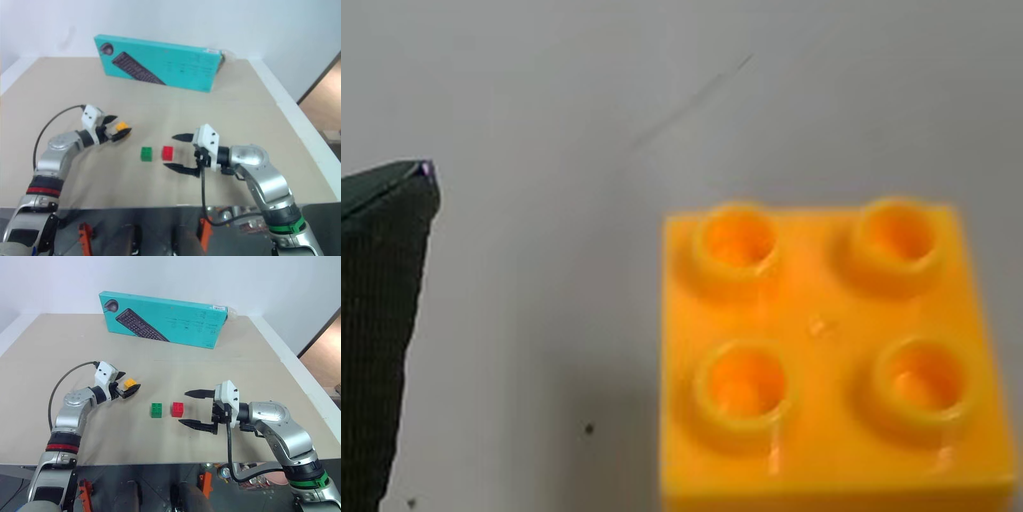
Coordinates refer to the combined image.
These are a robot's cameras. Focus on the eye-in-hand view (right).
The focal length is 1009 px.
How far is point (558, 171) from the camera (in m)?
0.167
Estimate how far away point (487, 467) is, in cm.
12.7
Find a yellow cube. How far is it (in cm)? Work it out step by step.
Position in the image: (833, 418)
Edge pixels: (660, 425), (1009, 413)
Apparent size = √((1009 - 660)² + (425 - 413)²) = 349 px
Real size ≈ 3.3 cm
Distance = focal length × real size / apparent size = 1009 × 3.3 / 349 = 9.5 cm
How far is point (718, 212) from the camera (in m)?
0.110
